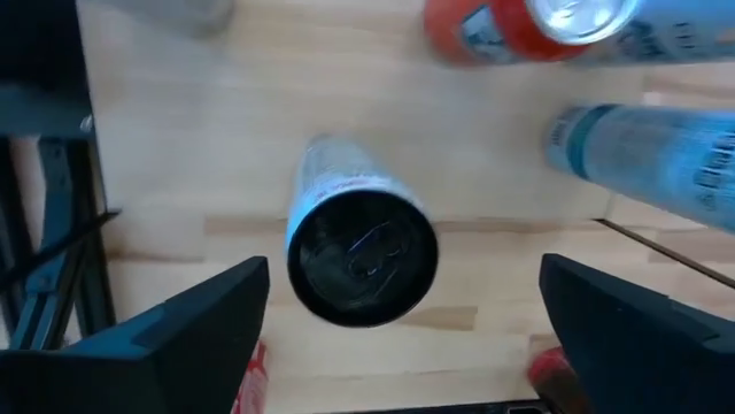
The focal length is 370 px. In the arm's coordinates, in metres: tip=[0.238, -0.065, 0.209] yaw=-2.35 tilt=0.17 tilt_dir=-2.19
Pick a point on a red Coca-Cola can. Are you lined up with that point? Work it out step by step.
Red Coca-Cola can: pixel (480, 30)
Going straight down, the gripper lands at: (389, 246)
Error right in the picture ≈ 0.059 m
Error up in the picture ≈ 0.078 m
Picture right, in the arm's axes = (cos(yaw), sin(yaw)) = (cos(-2.35), sin(-2.35)) = (-0.703, -0.711)
Picture up, in the arm's axes = (-sin(yaw), cos(yaw)) = (0.711, -0.703)
Move = error right * picture right + error up * picture up = 0.059 * (-0.703, -0.711) + 0.078 * (0.711, -0.703) = (0.014, -0.097) m
Goal = tip + move = (0.238, -0.065) + (0.014, -0.097) = (0.252, -0.162) m
Length of the move = sqrt(0.014^2 + (-0.097)^2) = 0.098 m
Lined up (within 0.02 m)? 0.098 >= 0.02, so no
